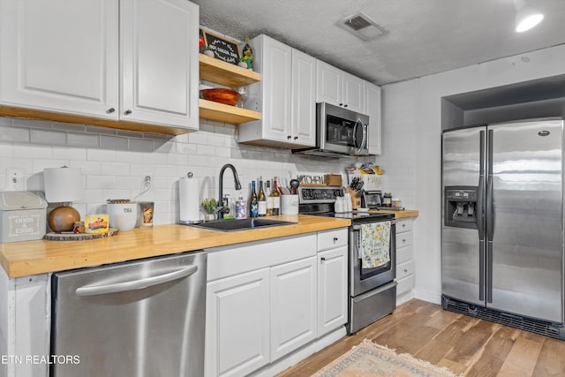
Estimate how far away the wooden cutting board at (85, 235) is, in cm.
152.7
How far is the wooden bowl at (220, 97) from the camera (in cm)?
231.6
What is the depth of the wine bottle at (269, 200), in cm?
279.7
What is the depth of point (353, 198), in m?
3.438
